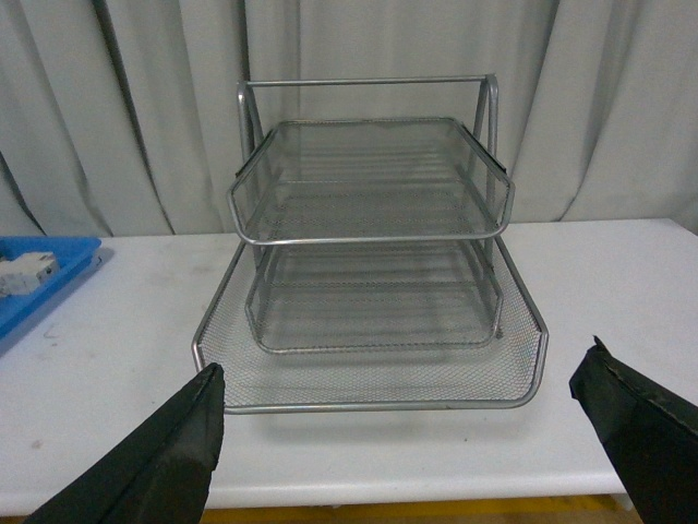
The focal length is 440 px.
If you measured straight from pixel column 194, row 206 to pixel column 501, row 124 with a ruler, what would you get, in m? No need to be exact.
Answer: 0.50
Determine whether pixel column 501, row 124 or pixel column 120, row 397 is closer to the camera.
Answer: pixel column 120, row 397
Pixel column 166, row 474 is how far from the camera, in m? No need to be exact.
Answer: 0.07
